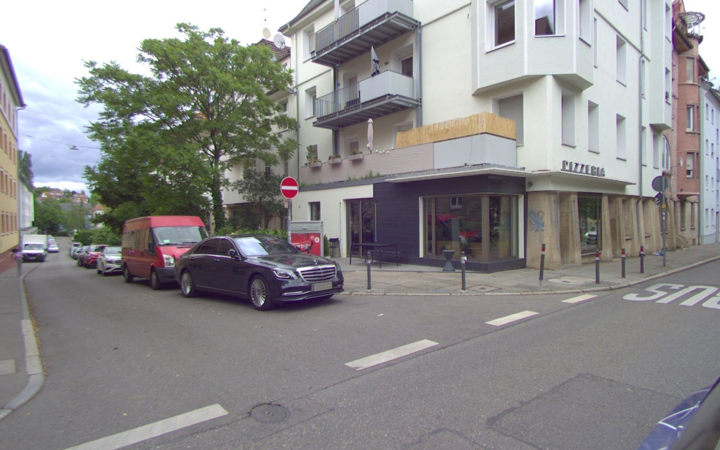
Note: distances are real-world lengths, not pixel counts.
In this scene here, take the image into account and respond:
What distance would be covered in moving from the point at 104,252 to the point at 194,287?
13.1 m

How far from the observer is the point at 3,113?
2905cm

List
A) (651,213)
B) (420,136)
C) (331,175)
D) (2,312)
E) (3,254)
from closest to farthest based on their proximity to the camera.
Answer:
(2,312)
(420,136)
(331,175)
(651,213)
(3,254)

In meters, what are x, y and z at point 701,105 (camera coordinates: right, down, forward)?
(27.39, -9.23, 33.45)

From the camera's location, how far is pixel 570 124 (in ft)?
48.3

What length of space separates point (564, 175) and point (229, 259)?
36.9 ft

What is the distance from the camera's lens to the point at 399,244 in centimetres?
1513

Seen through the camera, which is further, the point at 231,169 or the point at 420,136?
the point at 231,169

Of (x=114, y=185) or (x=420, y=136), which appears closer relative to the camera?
(x=420, y=136)

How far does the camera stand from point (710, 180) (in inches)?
1330

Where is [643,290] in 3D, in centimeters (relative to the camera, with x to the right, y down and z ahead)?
(682, 152, 1000)

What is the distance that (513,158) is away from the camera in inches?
545

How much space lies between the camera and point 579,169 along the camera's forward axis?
13.8 meters

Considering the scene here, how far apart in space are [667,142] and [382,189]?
19.4m

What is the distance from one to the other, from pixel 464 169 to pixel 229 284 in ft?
24.9

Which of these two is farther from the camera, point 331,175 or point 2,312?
point 331,175

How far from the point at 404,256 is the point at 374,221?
6.55 feet

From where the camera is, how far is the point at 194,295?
1000 centimetres

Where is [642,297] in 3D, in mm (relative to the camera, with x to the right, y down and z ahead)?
(6106, 1502, 8995)

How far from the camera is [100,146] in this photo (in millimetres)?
20876

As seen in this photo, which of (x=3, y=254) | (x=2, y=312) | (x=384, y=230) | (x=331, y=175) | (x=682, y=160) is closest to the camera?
(x=2, y=312)

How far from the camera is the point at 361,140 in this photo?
65.6ft

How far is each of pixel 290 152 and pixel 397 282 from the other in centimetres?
1487
